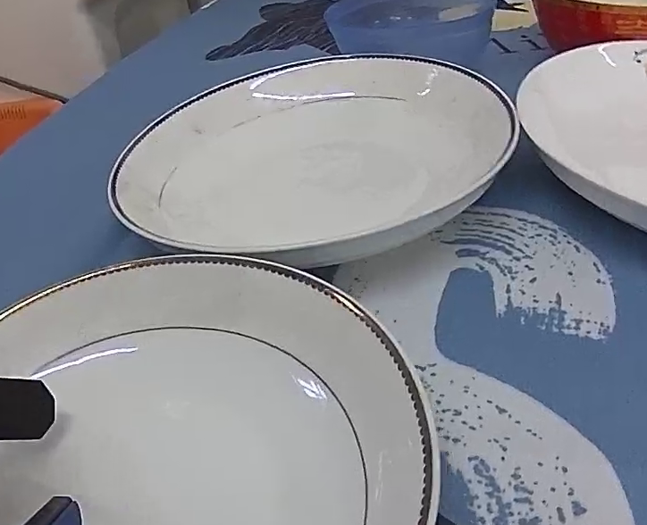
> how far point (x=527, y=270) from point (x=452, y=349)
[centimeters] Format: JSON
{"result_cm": 4.9}
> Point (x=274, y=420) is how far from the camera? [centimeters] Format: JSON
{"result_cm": 16.1}
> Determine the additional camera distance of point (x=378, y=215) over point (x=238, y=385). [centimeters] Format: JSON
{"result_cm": 9.1}
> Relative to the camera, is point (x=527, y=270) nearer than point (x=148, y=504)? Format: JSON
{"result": false}
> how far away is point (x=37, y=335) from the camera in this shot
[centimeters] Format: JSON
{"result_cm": 18.5}
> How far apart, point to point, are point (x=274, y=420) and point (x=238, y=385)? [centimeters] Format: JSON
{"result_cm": 1.6}
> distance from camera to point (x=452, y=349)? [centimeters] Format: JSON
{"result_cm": 21.0}
